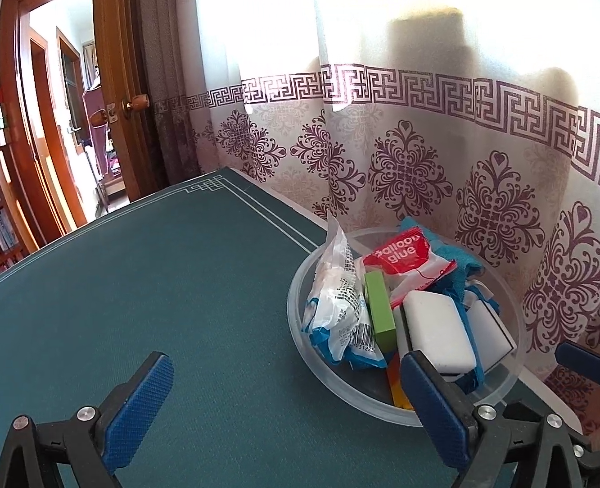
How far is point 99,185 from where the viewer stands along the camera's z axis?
260.7 centimetres

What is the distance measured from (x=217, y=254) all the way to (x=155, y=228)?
0.153m

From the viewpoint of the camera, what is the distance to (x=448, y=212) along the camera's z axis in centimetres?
32.3

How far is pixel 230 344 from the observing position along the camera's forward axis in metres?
0.232

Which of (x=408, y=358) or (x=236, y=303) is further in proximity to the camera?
(x=236, y=303)

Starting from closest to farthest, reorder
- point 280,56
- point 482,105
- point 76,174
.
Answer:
point 482,105 < point 280,56 < point 76,174

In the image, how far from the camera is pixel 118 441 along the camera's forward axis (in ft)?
0.174

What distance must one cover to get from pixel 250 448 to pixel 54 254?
509mm

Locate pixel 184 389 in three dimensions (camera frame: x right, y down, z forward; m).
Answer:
(-0.096, 0.119, 0.194)

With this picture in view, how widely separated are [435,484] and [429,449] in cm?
2.9

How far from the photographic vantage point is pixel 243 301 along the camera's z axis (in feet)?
0.906

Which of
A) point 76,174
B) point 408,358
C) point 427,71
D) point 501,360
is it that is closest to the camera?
point 408,358

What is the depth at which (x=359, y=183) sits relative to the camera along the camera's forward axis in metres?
0.336

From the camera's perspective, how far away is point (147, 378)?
0.082 meters

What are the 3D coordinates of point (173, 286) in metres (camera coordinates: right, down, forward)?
(-0.147, 0.048, 0.297)

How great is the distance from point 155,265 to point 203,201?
0.182 metres

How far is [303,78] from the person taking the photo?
422mm

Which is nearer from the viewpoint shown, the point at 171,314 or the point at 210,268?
the point at 171,314

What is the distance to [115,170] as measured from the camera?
2598 mm

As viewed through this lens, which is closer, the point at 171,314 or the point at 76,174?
the point at 171,314

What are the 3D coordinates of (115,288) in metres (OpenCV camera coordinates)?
(-0.238, 0.052, 0.298)

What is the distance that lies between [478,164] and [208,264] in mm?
329

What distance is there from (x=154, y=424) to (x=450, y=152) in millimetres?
412
